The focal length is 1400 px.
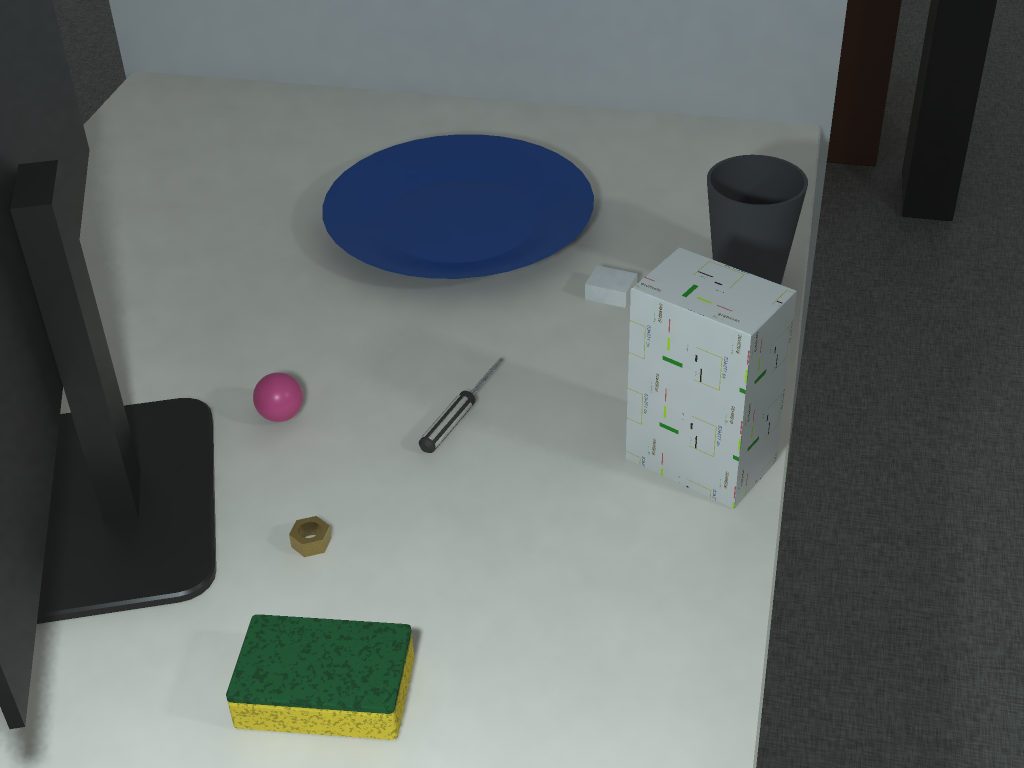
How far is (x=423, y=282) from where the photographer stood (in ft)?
4.163

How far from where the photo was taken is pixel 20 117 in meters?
0.930

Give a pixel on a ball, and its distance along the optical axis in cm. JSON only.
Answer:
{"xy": [278, 397], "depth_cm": 109.6}

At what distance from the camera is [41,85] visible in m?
1.021

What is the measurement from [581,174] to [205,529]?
21.58 inches

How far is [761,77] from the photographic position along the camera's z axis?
1.454 meters

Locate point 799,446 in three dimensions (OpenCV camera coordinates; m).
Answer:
(0.414, 0.090, 2.010)

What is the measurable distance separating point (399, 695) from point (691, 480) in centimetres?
29.0

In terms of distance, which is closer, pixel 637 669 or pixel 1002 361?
pixel 637 669

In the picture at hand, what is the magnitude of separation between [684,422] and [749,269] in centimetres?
24.7

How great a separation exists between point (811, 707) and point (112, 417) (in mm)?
996

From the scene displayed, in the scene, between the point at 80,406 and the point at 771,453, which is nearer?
the point at 80,406

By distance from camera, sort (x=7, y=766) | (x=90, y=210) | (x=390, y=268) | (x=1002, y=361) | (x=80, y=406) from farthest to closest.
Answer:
(x=1002, y=361)
(x=90, y=210)
(x=390, y=268)
(x=80, y=406)
(x=7, y=766)

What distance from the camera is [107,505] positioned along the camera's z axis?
1.014 metres

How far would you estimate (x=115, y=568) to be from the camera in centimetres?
98.8

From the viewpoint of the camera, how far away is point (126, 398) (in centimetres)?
115.2

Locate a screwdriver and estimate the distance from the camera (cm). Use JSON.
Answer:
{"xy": [451, 416], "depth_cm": 110.0}

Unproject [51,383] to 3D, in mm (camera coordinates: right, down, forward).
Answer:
(-301, 0, 913)

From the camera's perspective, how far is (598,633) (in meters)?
0.942
